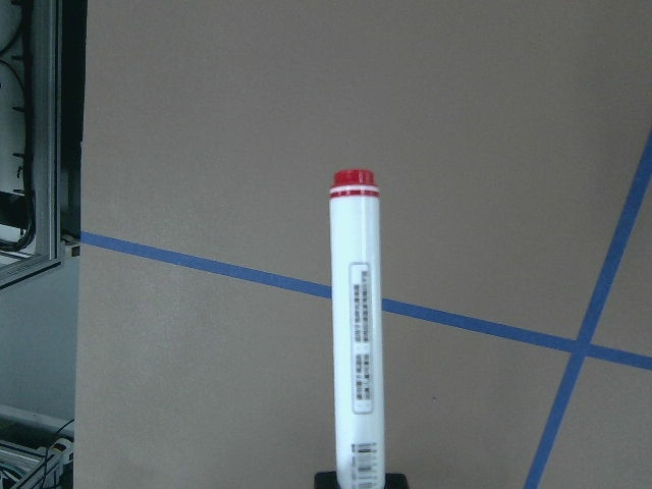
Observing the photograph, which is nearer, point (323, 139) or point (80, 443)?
point (323, 139)

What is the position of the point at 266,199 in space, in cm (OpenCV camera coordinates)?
(-4.6, -3.6, 36.1)

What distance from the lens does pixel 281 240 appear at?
36.8cm

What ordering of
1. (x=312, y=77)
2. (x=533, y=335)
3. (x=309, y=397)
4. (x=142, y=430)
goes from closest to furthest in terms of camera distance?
(x=312, y=77) < (x=533, y=335) < (x=309, y=397) < (x=142, y=430)

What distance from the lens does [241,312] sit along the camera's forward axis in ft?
1.275

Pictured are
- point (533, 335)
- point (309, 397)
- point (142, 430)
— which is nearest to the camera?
point (533, 335)

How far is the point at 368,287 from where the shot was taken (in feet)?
0.415

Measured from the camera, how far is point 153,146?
365mm

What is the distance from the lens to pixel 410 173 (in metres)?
0.339

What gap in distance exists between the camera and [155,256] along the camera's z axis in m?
0.387

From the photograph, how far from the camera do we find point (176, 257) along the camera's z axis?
38.5 centimetres

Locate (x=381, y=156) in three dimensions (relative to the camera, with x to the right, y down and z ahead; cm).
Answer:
(4.0, -6.5, 33.9)

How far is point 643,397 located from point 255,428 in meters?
0.310

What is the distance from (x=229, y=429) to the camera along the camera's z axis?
42.0 cm

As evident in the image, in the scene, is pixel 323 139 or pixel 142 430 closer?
pixel 323 139

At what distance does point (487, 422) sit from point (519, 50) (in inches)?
10.94

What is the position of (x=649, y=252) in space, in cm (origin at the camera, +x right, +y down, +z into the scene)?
(22.4, 0.4, 32.7)

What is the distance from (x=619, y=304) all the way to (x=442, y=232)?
0.136m

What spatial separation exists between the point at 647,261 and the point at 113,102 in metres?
0.406

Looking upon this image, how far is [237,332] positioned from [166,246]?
92 millimetres

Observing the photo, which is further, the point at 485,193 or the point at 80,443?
the point at 80,443

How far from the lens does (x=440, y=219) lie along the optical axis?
0.344m
